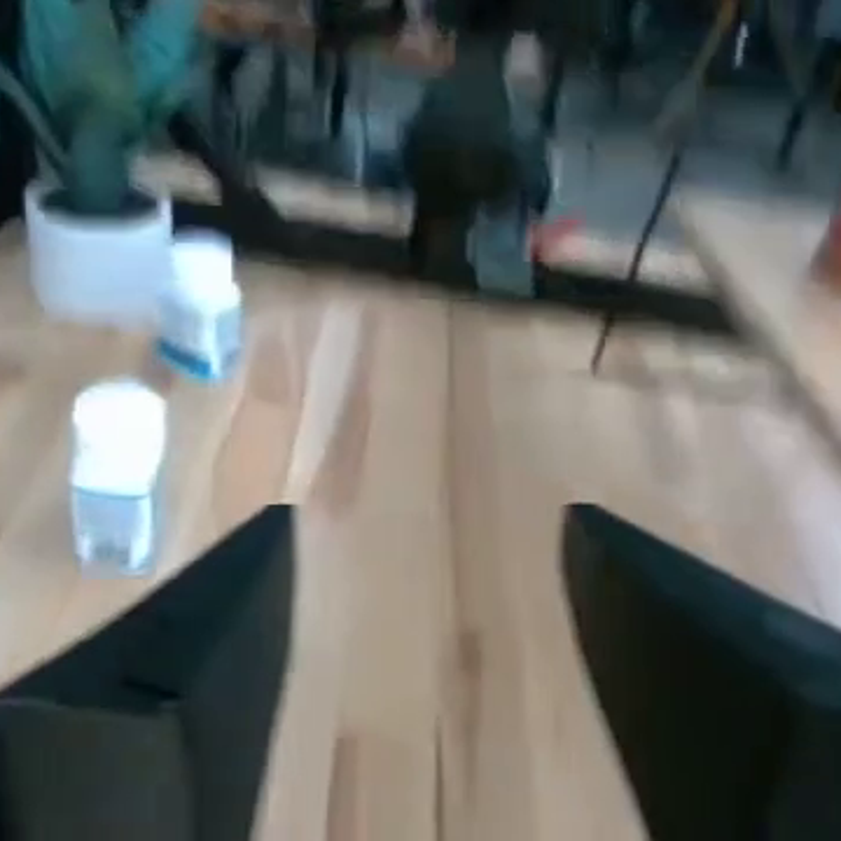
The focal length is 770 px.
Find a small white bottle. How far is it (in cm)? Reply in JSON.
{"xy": [117, 407], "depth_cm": 34.4}
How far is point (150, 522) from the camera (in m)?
0.36
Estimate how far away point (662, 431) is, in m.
0.55
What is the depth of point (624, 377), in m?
0.60
